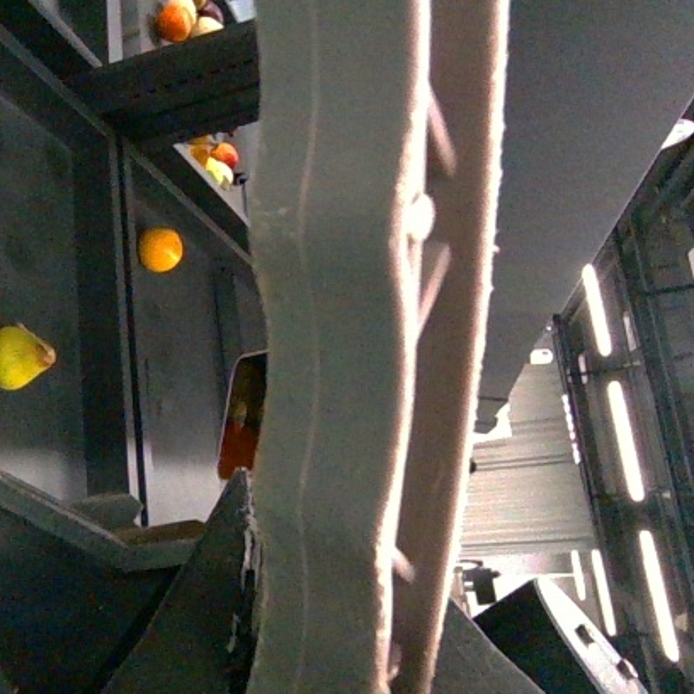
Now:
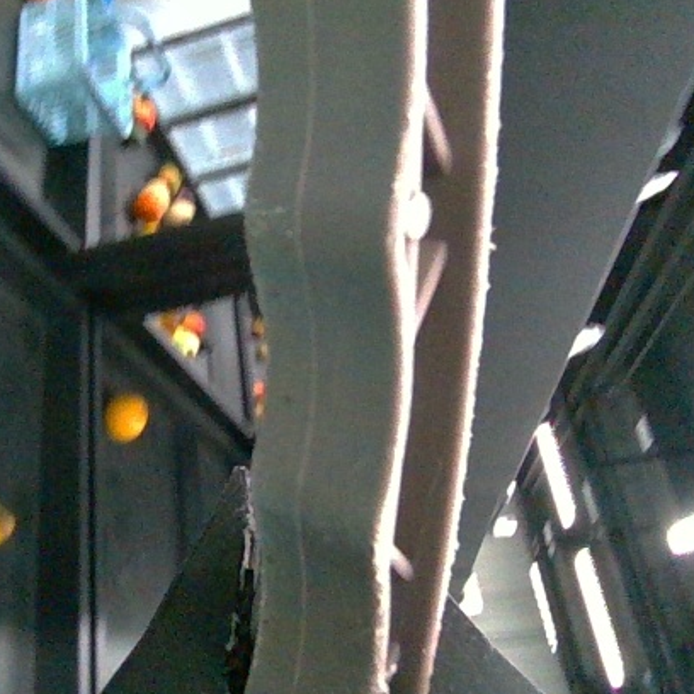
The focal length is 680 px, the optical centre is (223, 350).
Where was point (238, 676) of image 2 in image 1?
on the gripper
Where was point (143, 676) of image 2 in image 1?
on the gripper
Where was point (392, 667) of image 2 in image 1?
on the gripper
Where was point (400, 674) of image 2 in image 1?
on the gripper
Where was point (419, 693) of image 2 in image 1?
on the gripper
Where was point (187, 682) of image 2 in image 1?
on the gripper
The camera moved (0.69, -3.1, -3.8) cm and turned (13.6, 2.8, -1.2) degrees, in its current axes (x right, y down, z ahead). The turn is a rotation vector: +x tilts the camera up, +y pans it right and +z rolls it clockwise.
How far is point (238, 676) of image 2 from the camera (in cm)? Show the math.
In image 1: it moves with the camera, so can't triangulate
Estimated depth ≈ 6.4 cm
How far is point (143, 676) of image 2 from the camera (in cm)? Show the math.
In image 1: it moves with the camera, so can't triangulate
Estimated depth ≈ 6.3 cm
